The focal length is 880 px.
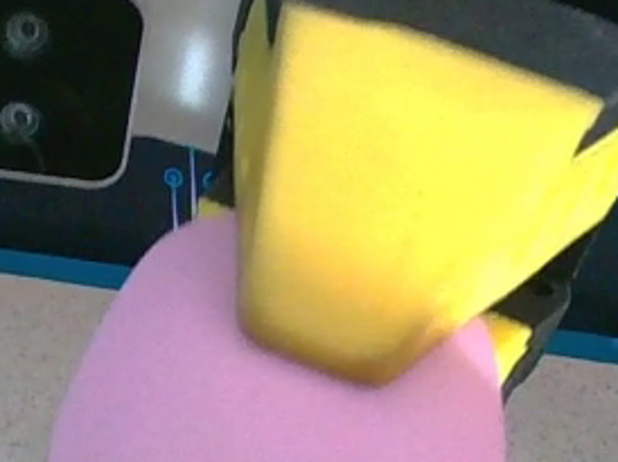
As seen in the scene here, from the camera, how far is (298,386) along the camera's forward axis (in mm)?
75

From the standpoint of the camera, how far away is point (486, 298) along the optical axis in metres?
0.09

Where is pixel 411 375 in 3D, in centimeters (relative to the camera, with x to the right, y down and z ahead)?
(0.9, 1.3, 8.0)

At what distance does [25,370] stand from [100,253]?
194 mm

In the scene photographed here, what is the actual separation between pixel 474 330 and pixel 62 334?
656 mm

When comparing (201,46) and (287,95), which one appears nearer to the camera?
(287,95)

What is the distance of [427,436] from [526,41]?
0.147 ft

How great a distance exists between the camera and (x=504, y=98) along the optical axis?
0.08 meters

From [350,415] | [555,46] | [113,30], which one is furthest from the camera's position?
[113,30]

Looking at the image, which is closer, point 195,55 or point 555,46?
point 555,46

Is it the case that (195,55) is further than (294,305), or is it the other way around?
(195,55)

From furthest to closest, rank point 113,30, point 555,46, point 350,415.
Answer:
point 113,30, point 555,46, point 350,415

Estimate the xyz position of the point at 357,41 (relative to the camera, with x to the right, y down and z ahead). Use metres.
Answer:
(0.005, -0.019, 0.086)

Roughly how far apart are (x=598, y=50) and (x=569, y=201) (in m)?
0.02

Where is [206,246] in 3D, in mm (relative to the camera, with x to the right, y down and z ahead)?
(-10, 2, 88)

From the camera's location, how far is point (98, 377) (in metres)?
0.07

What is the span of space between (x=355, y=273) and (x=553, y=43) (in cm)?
3.7

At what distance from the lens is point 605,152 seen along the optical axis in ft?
0.33

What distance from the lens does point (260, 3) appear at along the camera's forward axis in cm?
11.2

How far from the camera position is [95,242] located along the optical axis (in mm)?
825

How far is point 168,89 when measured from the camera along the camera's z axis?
0.17 meters

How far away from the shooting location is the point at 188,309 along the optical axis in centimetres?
8.0
